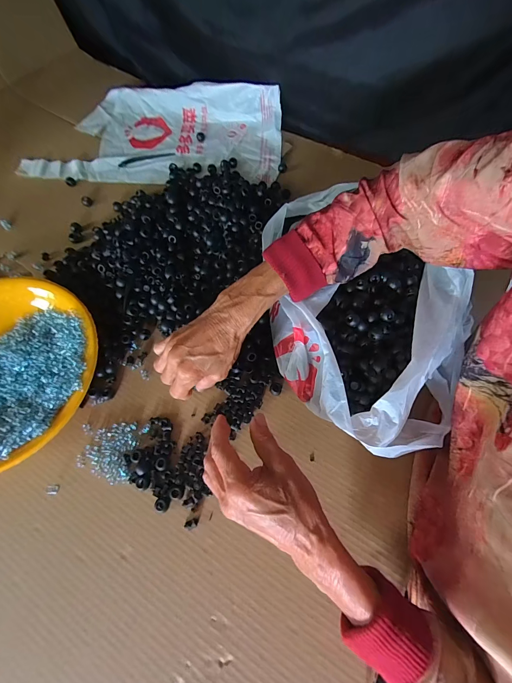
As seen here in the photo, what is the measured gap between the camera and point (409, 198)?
271 millimetres

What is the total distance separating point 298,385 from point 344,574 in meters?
0.172

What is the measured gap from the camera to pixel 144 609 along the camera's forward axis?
296 millimetres

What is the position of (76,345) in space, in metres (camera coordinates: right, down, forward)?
(-0.218, 0.005, 0.371)

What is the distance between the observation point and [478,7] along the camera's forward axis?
0.390 m

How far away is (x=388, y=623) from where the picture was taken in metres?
0.214

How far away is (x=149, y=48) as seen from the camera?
25.19 inches

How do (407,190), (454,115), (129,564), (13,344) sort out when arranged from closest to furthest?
(407,190), (129,564), (13,344), (454,115)

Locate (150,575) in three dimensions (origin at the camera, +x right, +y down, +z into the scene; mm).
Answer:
(-107, 236, 308)

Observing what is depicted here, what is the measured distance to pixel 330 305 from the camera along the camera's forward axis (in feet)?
1.141

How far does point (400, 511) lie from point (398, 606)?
106mm

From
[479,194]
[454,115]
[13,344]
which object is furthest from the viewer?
[454,115]

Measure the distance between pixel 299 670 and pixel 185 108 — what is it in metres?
0.845

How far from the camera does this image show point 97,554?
315 mm

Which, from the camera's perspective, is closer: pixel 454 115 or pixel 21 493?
pixel 21 493

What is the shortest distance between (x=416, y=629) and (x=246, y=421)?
0.222 metres

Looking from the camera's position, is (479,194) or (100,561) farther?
(100,561)

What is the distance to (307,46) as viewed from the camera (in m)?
0.467

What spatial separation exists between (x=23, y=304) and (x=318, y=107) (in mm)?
586

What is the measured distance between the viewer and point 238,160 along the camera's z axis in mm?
558

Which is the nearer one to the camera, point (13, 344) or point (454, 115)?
point (13, 344)

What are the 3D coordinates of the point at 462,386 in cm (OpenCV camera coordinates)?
(20.1, 4.4, 29.7)

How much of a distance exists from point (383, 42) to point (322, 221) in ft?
1.197
